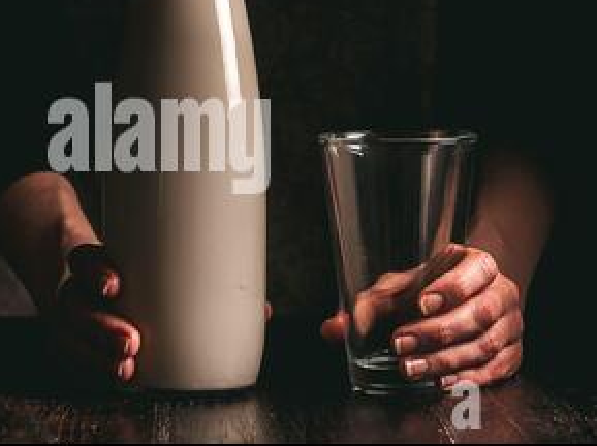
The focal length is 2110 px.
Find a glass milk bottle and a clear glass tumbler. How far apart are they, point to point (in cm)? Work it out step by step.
Glass milk bottle: at (193, 153), depth ≈ 112.1 cm
Clear glass tumbler: at (391, 234), depth ≈ 110.3 cm
Difference in the image plane ≈ 11.2 cm
Depth difference = 112.1 − 110.3 = 1.8 cm
Straight-line distance = √(difference in the image plane² + depth difference²) = √(11.2² + 1.8²) = 11.3 cm
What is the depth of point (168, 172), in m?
1.123
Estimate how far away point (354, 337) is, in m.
1.127
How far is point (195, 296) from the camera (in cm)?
112.7
